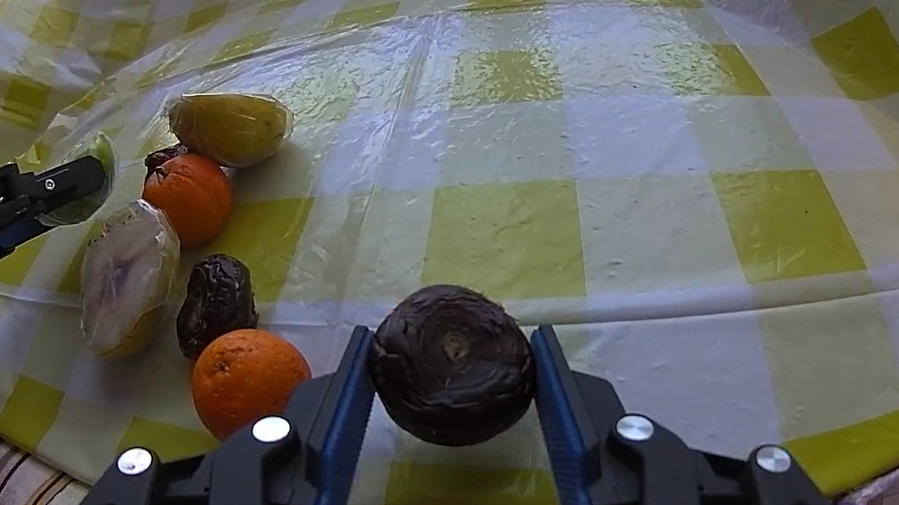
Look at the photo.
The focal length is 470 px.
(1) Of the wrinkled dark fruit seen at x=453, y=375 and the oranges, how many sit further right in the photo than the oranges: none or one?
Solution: One.
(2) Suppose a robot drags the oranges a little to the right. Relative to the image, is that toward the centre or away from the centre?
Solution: Toward the centre.
